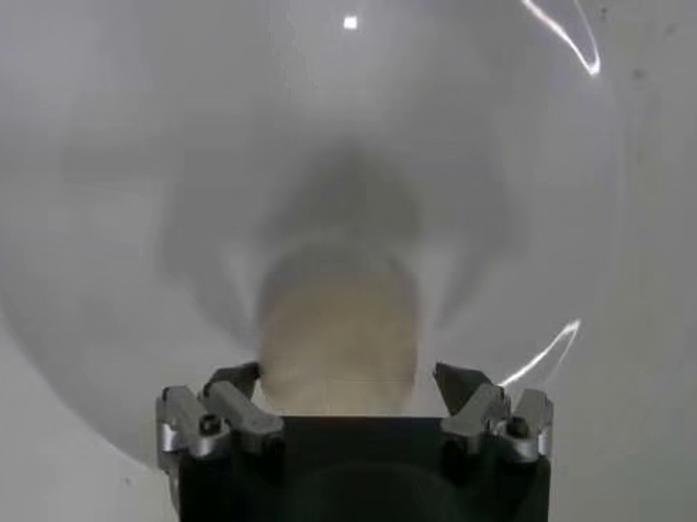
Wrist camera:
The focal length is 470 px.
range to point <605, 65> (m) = 0.27
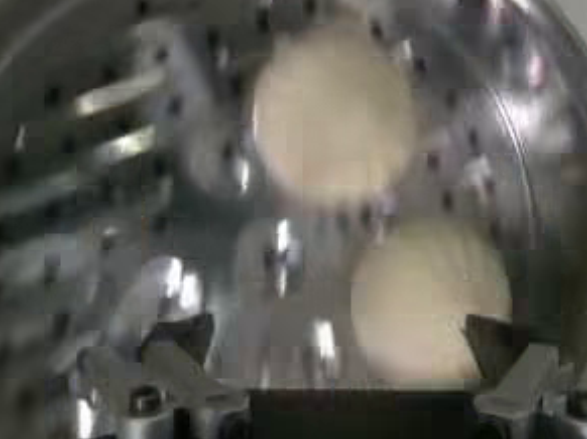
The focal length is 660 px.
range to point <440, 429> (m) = 0.15
